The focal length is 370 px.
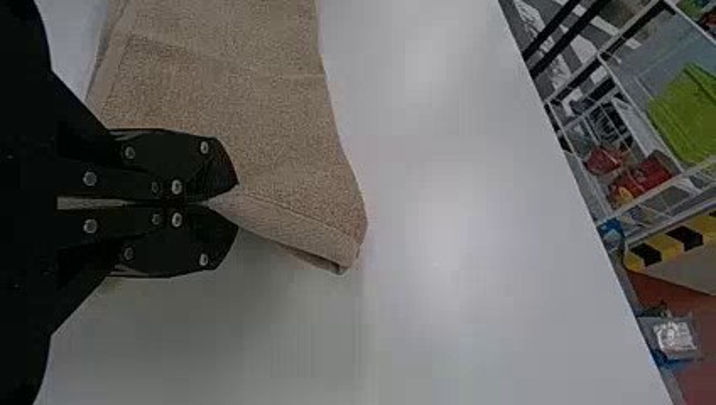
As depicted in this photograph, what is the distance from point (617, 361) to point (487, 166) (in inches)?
8.58

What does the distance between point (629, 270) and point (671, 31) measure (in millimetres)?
1245

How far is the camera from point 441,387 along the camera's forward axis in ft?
0.778

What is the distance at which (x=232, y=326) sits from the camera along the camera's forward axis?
8.03 inches

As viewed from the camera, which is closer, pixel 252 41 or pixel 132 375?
pixel 132 375

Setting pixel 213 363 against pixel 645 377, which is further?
pixel 645 377

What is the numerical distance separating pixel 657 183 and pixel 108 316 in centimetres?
170.9

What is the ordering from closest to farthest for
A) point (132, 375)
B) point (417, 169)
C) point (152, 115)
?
point (132, 375) < point (152, 115) < point (417, 169)

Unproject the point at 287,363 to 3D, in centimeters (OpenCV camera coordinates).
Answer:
(-4.3, 9.2, 20.6)

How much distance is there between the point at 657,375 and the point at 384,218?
295mm

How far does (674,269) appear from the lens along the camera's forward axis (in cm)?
195.3

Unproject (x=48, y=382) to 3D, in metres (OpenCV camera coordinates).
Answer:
(-0.138, 0.080, 0.160)

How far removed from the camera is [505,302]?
30.3cm

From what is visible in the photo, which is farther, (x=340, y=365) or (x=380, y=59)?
(x=380, y=59)

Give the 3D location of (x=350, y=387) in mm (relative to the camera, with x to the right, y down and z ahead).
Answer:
(-8, 109, 213)

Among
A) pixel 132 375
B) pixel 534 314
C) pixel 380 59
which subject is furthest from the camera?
pixel 380 59

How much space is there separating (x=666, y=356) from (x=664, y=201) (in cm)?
68.4

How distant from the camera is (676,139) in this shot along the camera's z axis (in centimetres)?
127.9

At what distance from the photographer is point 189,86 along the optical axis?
0.896ft

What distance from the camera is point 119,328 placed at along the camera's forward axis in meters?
0.181

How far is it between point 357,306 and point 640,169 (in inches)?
63.12

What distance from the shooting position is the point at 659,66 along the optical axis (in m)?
1.686

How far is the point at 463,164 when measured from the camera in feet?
1.270
